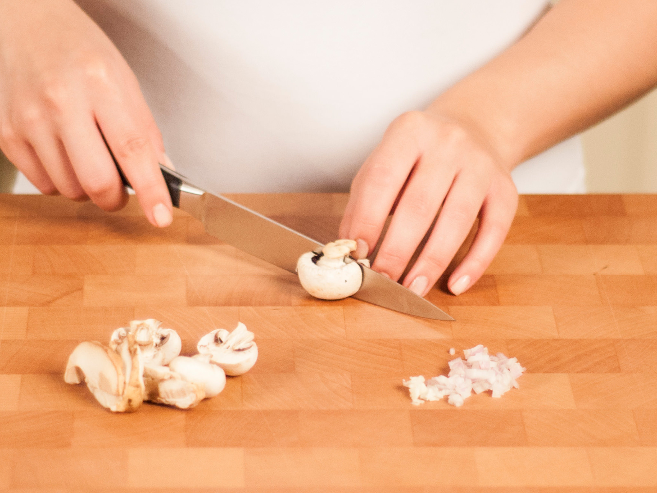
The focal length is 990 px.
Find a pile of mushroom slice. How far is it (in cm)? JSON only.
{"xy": [159, 366], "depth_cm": 49.9}
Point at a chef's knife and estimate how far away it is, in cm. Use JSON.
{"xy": [280, 243], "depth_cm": 58.9}
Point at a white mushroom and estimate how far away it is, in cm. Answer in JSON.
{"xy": [109, 373], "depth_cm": 48.8}
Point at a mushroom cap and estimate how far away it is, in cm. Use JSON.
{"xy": [328, 278], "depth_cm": 55.8}
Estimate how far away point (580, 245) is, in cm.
63.3
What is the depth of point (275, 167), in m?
0.745
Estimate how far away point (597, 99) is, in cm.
68.1
